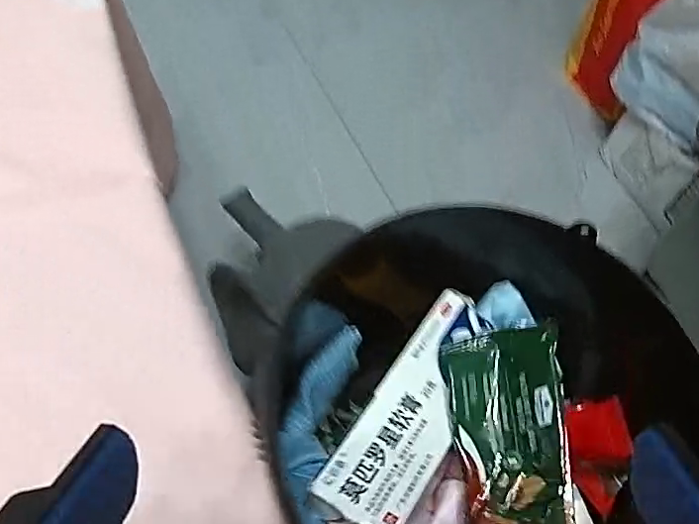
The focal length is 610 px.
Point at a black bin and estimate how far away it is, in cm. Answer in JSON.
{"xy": [692, 386], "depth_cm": 27.9}
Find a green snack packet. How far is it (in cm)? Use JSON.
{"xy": [510, 466], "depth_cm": 24.4}
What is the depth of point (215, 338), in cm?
22.6
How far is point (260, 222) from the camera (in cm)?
61.5
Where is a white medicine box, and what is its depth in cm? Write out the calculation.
Location: (391, 449)
Opposite edges: (373, 395), (451, 446)
Apparent size = √((451 − 373)² + (446 − 395)²) = 93 px
Actual size ≈ 4.0 cm
Depth = focal length × actual size / apparent size = 610 × 4.0 / 93 = 26.2 cm
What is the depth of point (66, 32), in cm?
29.0
